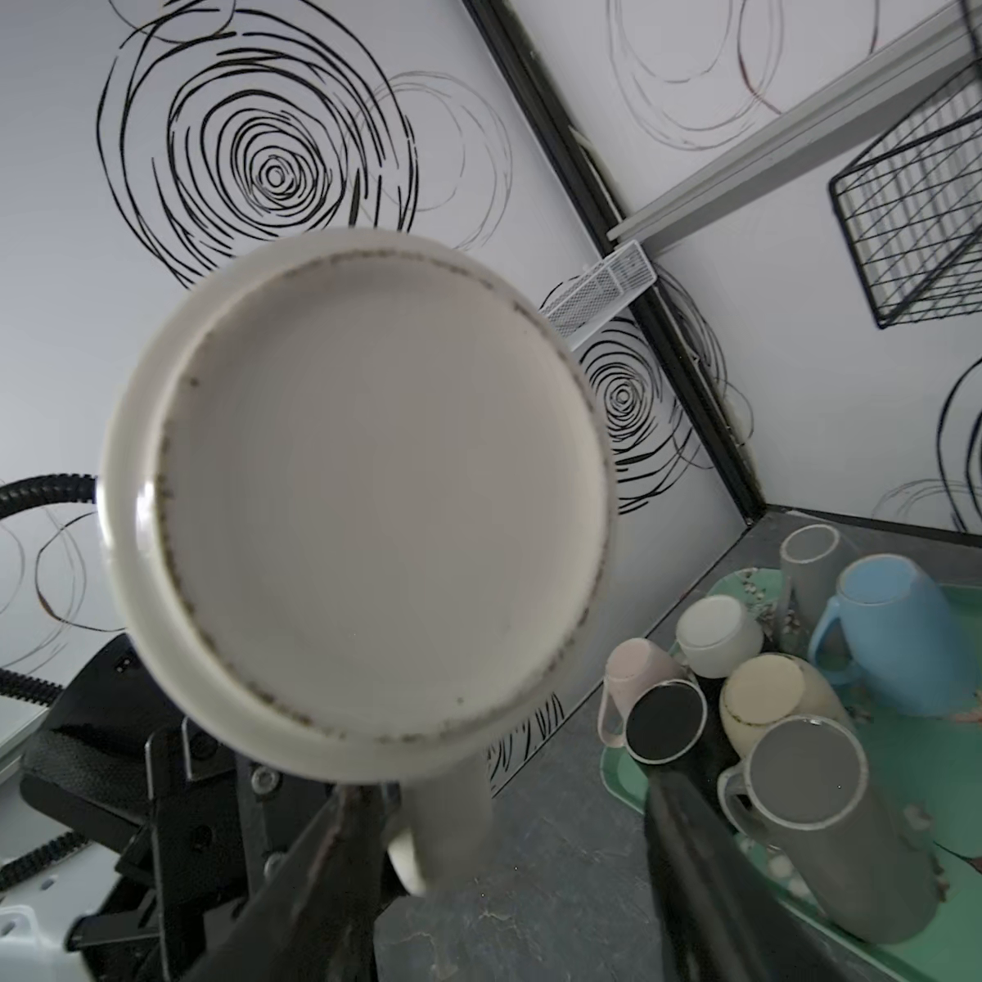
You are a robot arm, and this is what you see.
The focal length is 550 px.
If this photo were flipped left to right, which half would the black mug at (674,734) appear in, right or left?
Left
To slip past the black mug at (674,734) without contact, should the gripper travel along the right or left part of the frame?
Left
